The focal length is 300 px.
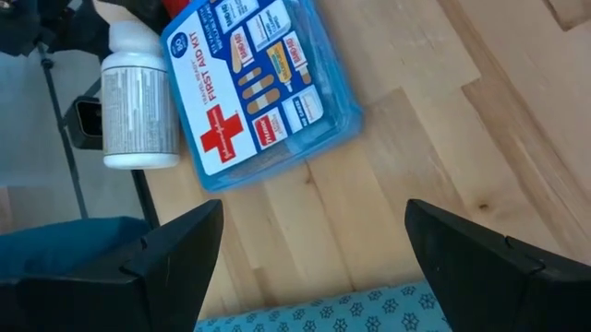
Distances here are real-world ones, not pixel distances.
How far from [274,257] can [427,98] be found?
16.8cm

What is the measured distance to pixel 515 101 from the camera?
0.562 feet

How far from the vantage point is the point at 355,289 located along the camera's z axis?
21.8 cm

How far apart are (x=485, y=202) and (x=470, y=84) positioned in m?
0.07

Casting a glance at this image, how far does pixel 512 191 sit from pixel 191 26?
25.6 centimetres

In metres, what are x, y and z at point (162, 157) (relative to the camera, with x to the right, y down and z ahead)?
(-0.123, -0.008, 0.281)

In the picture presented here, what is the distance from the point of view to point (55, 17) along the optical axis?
0.866 ft

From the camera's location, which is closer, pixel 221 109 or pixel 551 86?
pixel 551 86

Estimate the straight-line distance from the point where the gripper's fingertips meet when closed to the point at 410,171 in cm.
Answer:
11.3

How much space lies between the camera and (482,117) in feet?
0.59

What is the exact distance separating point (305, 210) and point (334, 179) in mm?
35

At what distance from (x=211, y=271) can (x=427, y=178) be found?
0.502ft

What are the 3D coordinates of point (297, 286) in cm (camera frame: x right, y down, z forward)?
(0.3, 9.7, 24.1)

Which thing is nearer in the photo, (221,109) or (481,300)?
(481,300)

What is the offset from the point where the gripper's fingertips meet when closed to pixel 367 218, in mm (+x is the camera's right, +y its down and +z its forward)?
(42, 19, 104)

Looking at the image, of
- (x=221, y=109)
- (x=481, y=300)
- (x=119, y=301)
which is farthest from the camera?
(x=221, y=109)

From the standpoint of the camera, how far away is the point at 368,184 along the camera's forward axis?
212 mm

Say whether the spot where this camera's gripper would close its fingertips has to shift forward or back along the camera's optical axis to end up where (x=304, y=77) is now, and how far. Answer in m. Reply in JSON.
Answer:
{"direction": "forward", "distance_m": 0.083}

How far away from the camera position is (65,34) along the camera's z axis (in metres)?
0.27

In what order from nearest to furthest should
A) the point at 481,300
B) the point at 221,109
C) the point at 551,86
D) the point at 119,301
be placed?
the point at 119,301
the point at 481,300
the point at 551,86
the point at 221,109

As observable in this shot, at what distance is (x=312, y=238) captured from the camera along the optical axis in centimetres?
23.4

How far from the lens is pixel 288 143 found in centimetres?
19.9

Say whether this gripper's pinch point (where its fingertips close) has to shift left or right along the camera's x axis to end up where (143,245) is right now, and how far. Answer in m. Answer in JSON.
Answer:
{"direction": "left", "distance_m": 0.045}

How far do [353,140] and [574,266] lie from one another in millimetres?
161

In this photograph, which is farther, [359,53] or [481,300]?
[359,53]

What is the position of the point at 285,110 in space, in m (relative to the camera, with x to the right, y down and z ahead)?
(-0.005, -0.037, 0.198)

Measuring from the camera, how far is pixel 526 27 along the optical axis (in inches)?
6.63
